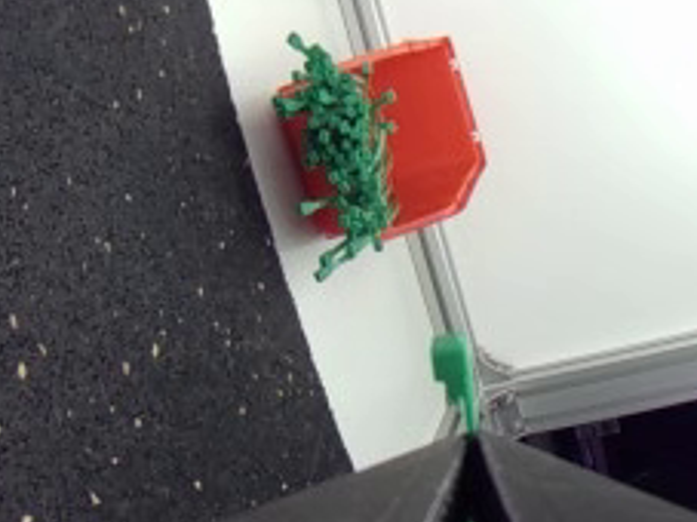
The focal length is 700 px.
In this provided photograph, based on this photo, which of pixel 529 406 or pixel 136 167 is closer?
pixel 136 167

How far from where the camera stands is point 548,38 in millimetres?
759

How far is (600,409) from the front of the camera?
81.2 centimetres

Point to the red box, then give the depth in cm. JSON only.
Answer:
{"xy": [428, 109], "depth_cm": 69.9}

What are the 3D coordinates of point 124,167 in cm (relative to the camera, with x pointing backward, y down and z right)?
(-35.1, -4.8, -11.9)

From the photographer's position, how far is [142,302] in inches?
13.51

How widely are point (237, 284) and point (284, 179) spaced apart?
0.470ft

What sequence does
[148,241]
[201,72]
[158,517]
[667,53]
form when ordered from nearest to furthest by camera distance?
[158,517] → [148,241] → [201,72] → [667,53]

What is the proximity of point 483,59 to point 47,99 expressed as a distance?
59.6 cm

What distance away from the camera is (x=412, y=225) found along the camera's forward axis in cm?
55.4

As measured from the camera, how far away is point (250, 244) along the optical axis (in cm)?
46.0

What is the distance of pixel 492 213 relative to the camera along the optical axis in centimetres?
83.3

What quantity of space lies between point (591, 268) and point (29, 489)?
712mm

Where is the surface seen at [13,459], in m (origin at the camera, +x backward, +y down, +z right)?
(-0.241, 0.075, -0.132)

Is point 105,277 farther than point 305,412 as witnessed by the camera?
No

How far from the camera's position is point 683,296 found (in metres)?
0.78

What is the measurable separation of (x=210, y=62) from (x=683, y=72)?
55.2 centimetres

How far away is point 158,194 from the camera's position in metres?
0.38
